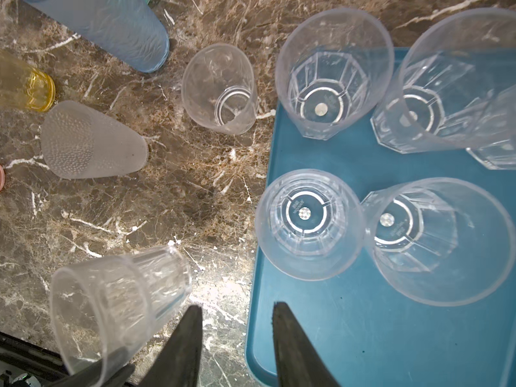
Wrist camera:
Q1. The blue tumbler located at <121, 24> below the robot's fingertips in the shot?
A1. no

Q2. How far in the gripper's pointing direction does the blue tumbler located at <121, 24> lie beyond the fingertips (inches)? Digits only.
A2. 8.3

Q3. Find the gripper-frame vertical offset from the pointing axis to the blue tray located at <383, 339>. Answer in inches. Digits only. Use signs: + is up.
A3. -6.2

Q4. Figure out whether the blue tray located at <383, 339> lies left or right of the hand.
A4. right

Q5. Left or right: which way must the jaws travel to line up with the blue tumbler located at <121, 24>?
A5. left

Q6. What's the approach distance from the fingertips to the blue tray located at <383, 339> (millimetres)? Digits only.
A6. 87

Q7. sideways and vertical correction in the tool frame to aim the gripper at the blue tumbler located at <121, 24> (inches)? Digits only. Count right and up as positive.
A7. [-4.9, 5.2]

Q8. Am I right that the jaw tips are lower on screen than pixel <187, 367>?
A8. no

